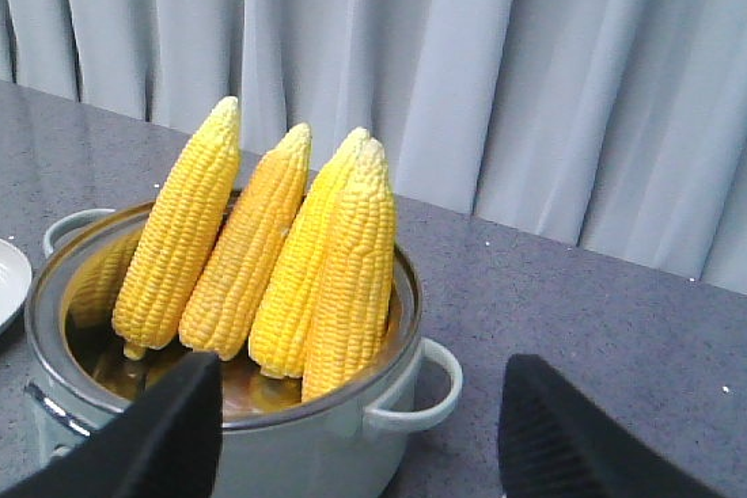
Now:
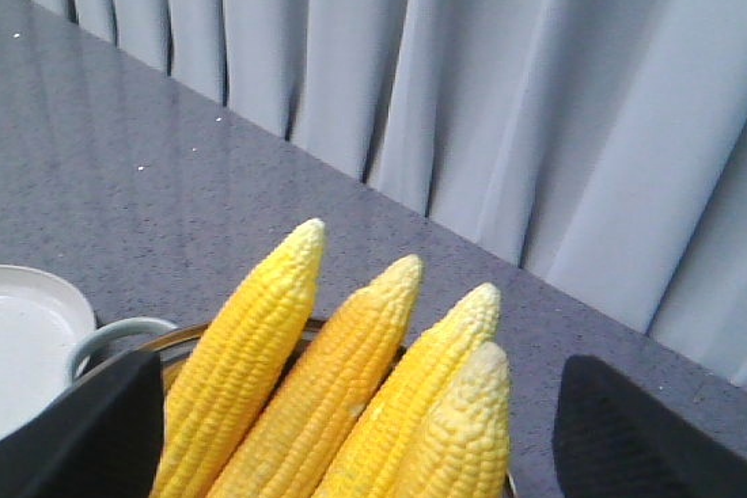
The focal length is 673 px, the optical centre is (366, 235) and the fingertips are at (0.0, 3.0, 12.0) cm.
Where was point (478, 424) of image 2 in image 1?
[374, 186]
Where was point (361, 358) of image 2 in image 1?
[282, 193]
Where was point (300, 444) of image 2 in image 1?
[249, 257]
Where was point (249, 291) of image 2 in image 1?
[191, 152]
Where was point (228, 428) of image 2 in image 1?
[192, 257]
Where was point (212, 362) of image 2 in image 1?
[173, 208]
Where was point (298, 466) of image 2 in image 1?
[250, 273]
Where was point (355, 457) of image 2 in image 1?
[291, 254]
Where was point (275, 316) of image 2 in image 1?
[215, 166]
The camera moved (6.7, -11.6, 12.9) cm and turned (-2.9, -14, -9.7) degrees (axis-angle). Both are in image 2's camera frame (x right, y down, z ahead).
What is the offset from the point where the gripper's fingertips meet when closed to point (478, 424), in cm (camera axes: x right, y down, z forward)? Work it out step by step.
In image 1: (374, 186)
Lens distortion: small
With the camera's turn undone = (374, 186) rotated by (2.9, 14, 9.7) degrees = (554, 166)
Parallax in y = 166 - 424 = -258 px
Pixels from centre = 166 - 235 = -69 px
Depth = (focal length * move down - pixels from centre * move ahead) / parallax = (673 * (-11.6) - (-69) * 12.9) / (-258) = (-7806.8 - (-890.1)) / (-258) = -6916.7 / (-258) = 26.8 cm
Right of the camera = (x - centre x) * depth / focal length = (478 - 366) * 26.8 / 673 = 4.5 cm
Down from the camera = (y - centre y) * depth / focal length = (424 - 235) * 26.8 / 673 = 7.5 cm
Offset = (right, down, depth) - fingertips = (4.5, 7.5, 26.8) - (0.0, 3.0, 12.0) = (4.5, 4.5, 14.8) cm
Between the fingers? no
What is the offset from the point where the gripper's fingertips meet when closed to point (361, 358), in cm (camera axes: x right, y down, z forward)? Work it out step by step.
In image 1: (282, 193)
Lens distortion: small
With the camera's turn undone = (282, 193) rotated by (2.9, 14, 9.7) degrees = (458, 159)
Parallax in y = 159 - 358 = -199 px
Pixels from centre = 159 - 235 = -76 px
Depth = (focal length * move down - pixels from centre * move ahead) / parallax = (673 * (-11.6) - (-76) * 12.9) / (-199) = (-7806.8 - (-980.4)) / (-199) = -6826.4 / (-199) = 34.3 cm
Right of the camera = (x - centre x) * depth / focal length = (361 - 366) * 34.3 / 673 = -0.3 cm
Down from the camera = (y - centre y) * depth / focal length = (358 - 235) * 34.3 / 673 = 6.3 cm
Offset = (right, down, depth) - fingertips = (-0.3, 6.3, 34.3) - (0.0, 3.0, 12.0) = (-0.3, 3.3, 22.3) cm
Between the fingers? no
